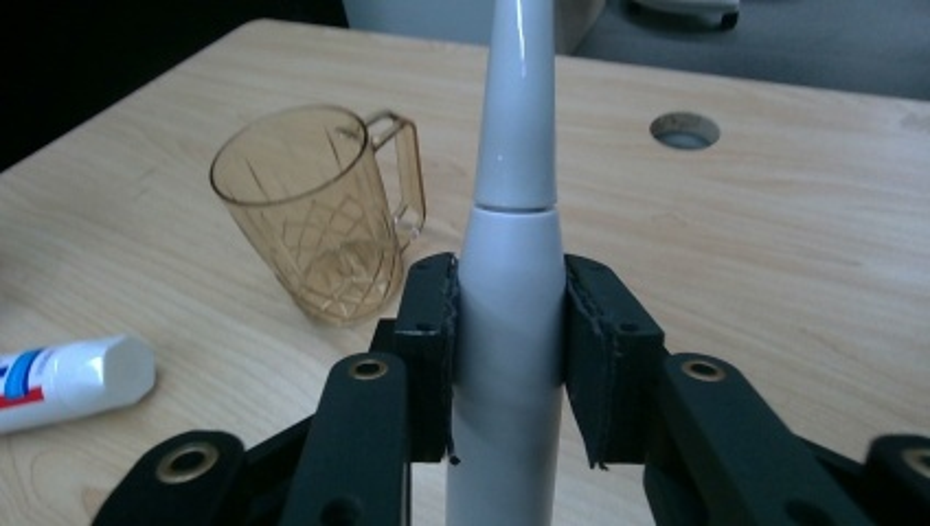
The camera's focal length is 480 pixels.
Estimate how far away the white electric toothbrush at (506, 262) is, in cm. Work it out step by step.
Actual span: about 1.9 cm
Opposite edges: (459, 260), (562, 266)
Span in the image = sqrt((562 - 459)^2 + (266 - 260)^2) = 103 px
Distance = focal length * actual span / span in the image = 480 * 1.9 / 103 = 8.9 cm
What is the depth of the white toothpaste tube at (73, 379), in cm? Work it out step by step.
Actual span: about 3.9 cm
Opposite edges: (66, 344), (82, 417)
Span in the image = sqrt((82 - 66)^2 + (417 - 344)^2) = 75 px
Distance = focal length * actual span / span in the image = 480 * 3.9 / 75 = 25.0 cm
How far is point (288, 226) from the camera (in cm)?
21.4
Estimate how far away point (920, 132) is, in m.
0.325
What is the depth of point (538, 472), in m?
0.095
